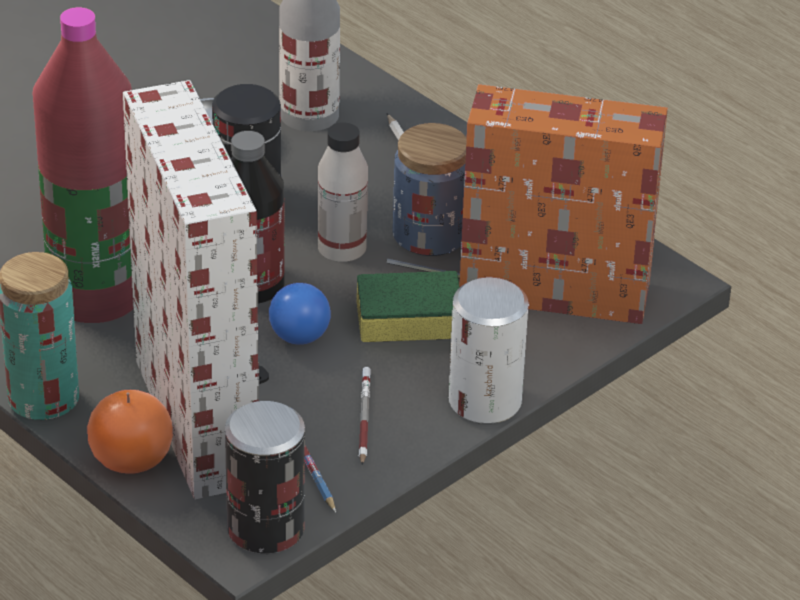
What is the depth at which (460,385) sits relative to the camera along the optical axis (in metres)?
2.40

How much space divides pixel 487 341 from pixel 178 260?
1.013ft

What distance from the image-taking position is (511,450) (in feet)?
11.58

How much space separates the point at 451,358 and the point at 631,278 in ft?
0.69

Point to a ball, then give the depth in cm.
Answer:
[299,313], 246.5 cm

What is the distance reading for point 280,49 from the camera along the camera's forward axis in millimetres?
2728

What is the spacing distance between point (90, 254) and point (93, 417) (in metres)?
0.20

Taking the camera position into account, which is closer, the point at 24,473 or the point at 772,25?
the point at 24,473

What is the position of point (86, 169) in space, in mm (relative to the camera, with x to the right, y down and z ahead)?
(-280, -116, 2408)

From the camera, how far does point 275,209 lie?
249.1cm

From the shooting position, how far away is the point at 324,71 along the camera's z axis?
2724 millimetres

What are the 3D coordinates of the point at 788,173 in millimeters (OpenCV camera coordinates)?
(578, -188, 4016)

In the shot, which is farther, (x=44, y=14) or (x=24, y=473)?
(x=24, y=473)

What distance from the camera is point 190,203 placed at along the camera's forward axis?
2168 millimetres

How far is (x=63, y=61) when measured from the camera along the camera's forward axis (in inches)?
93.17

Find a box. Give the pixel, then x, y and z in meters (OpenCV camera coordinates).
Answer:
(563, 199), at (0.149, -0.092, 2.462)

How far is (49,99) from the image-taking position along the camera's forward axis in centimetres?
237.8

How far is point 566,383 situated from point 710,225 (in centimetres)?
148.6

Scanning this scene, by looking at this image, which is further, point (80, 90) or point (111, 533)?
point (111, 533)
